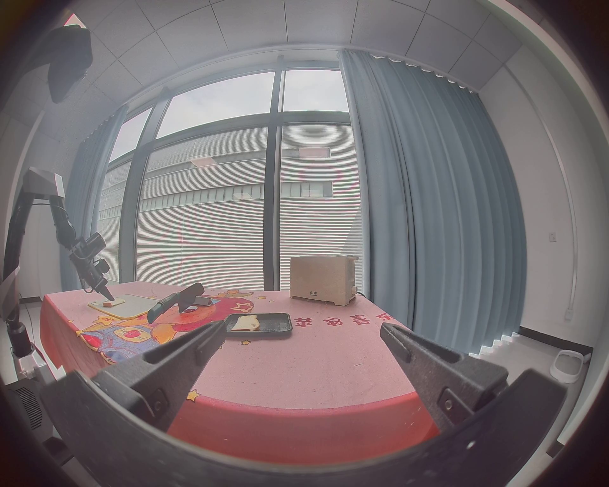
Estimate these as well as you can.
1. camera to the spot at x=241, y=173 distance pls
Its depth is about 1.045 metres.
2. Can you tell if the spot at x=240, y=259 is closer to the camera than the spot at x=297, y=319? Write 1 for yes and 0 for no.
0
3. Based on this photo, what's the distance between the spot at x=240, y=259 and the spot at x=297, y=319?
Roughly 0.749 metres in a straight line.
4. What is the distance between the camera and the spot at x=341, y=207?
I'd say 1.021 metres.
5. Based on this photo, what's the distance between the spot at x=289, y=161 and the spot at x=241, y=173?
Best guess: 0.343 metres.
